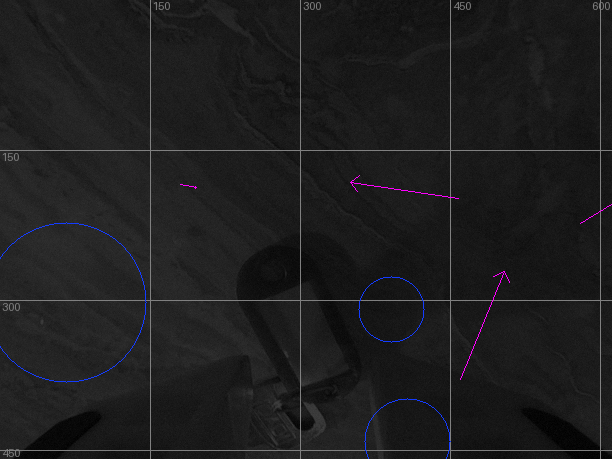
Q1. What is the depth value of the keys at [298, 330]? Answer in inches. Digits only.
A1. 3.8

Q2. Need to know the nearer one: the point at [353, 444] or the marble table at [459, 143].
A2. marble table at [459, 143]

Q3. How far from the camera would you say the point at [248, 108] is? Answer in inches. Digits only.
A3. 3.1

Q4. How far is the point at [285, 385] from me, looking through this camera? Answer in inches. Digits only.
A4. 4.0

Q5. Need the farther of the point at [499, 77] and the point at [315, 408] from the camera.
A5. point at [315, 408]

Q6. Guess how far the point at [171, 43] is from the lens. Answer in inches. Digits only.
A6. 2.9

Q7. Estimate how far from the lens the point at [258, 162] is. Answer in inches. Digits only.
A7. 3.3

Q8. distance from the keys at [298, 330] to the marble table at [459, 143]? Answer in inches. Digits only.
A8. 2.3

